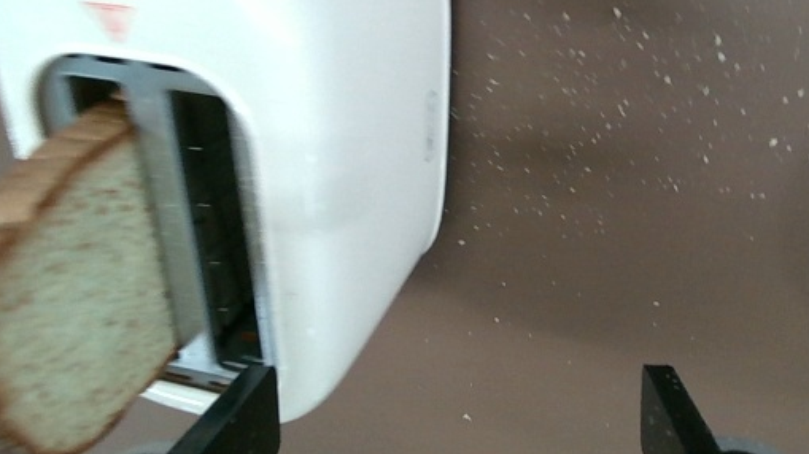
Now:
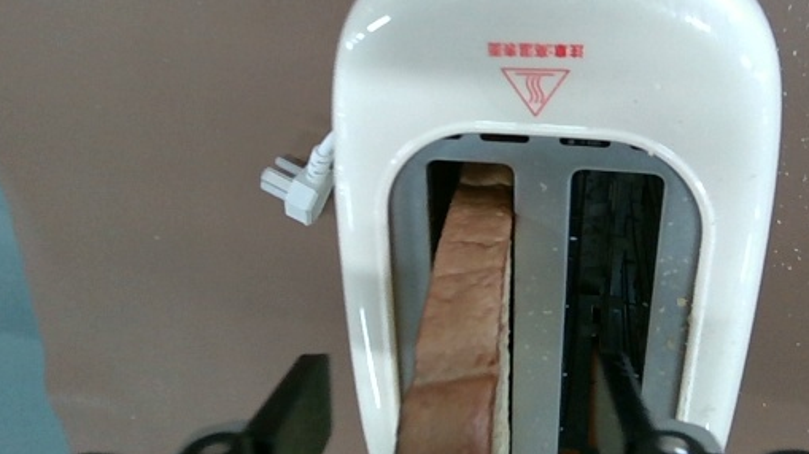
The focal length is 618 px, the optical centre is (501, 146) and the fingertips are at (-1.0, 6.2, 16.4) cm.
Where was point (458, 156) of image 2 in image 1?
[86, 73]
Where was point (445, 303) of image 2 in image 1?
[14, 177]
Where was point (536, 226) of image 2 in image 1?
[151, 134]
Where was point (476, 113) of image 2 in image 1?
[76, 37]
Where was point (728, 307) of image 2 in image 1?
[288, 209]
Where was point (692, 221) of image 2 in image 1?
[246, 136]
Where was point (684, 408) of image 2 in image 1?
[272, 291]
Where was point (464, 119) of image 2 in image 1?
[71, 42]
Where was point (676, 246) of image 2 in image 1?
[245, 157]
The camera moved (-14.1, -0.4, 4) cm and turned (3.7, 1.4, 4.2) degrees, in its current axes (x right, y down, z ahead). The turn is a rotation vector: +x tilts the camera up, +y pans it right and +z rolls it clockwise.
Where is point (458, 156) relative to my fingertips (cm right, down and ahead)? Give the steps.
In image 1: (86, 73)
Lens distortion: small
With the camera's turn undone = (86, 73) rotated by (-3.7, -1.4, -4.2) degrees = (63, 144)
Disparity in x = 63 - 458 = -395 px
Pixels from centre = 63 - 501 = -438 px
Depth = (focal length * move right - pixels from centre * move ahead) / disparity = (618 * (-14.1) - (-438) * 4) / (-395) = (-8713.8 - (-1752)) / (-395) = -6961.8 / (-395) = 17.6 cm
Right of the camera = (x - centre x) * depth / focal length = (458 - 501) * 17.6 / 618 = -1.2 cm
Down from the camera = (y - centre y) * depth / focal length = (156 - 146) * 17.6 / 618 = 0.3 cm
From the fingertips = (right, down, depth) - fingertips = (-1.2, 0.3, 17.6) - (-1.0, 6.2, 16.4) = (-0.2, -5.9, 1.2) cm
If I closed now, would that point be between the fingertips? no
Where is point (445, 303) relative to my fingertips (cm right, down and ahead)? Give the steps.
In image 1: (14, 177)
Lens distortion: small
With the camera's turn undone = (14, 177) rotated by (-3.7, -1.4, -4.2) degrees = (-9, 255)
Disparity in x = -9 - 445 = -454 px
Pixels from centre = -9 - 501 = -510 px
Depth = (focal length * move right - pixels from centre * move ahead) / disparity = (618 * (-14.1) - (-510) * 4) / (-454) = (-8713.8 - (-2040)) / (-454) = -6673.8 / (-454) = 14.7 cm
Right of the camera = (x - centre x) * depth / focal length = (445 - 501) * 14.7 / 618 = -1.3 cm
Down from the camera = (y - centre y) * depth / focal length = (303 - 146) * 14.7 / 618 = 3.7 cm
From the fingertips = (right, down, depth) - fingertips = (-1.3, 3.7, 14.7) - (-1.0, 6.2, 16.4) = (-0.3, -2.5, -1.7) cm
If I closed now, would that point be between the fingertips? no
